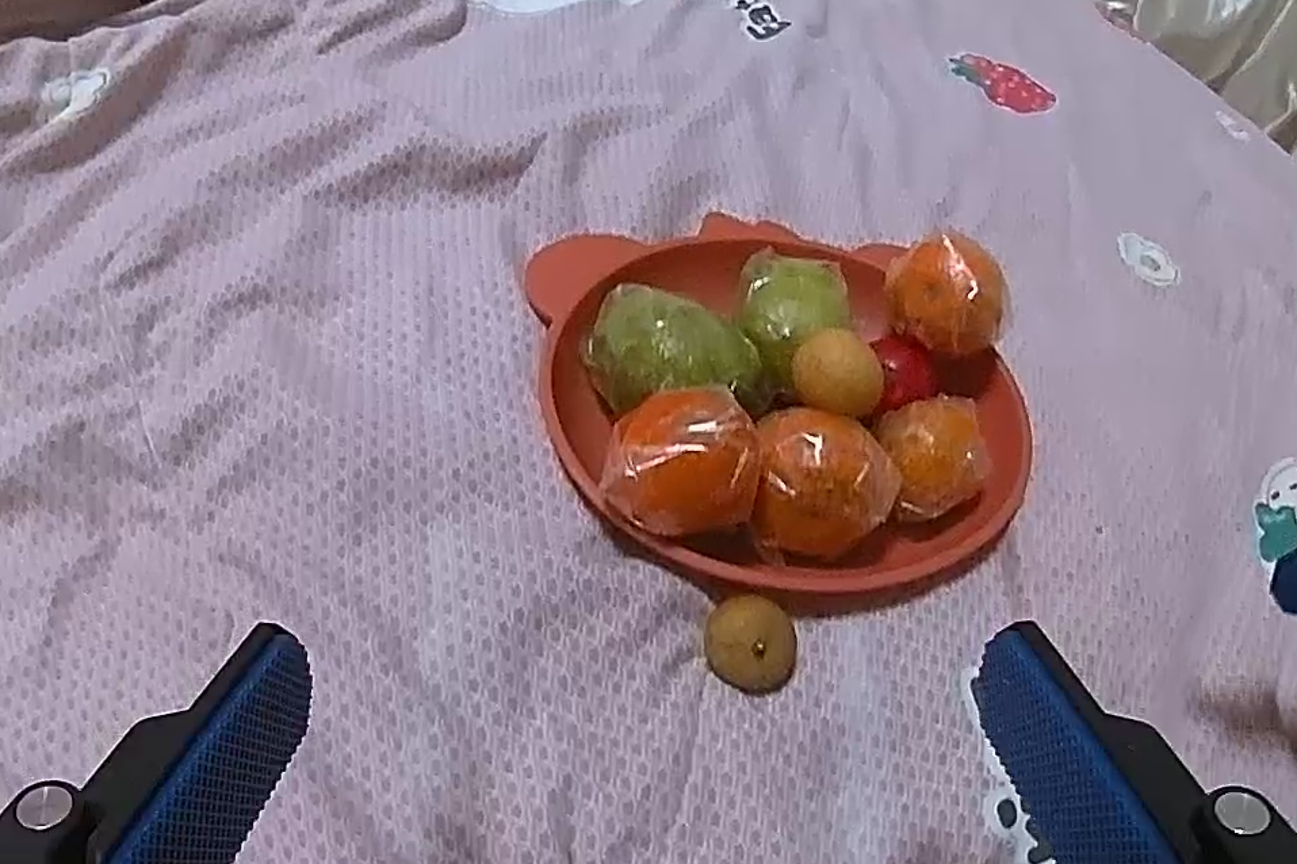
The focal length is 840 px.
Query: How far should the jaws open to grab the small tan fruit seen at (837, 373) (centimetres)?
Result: 2.6cm
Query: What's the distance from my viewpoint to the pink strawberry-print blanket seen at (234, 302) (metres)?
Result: 0.238m
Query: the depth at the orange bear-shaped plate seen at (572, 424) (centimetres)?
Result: 23.2cm
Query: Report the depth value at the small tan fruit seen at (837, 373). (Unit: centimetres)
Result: 22.9cm
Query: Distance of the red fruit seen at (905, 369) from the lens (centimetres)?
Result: 25.5cm
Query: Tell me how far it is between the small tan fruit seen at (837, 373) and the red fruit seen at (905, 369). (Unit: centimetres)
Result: 4.0cm
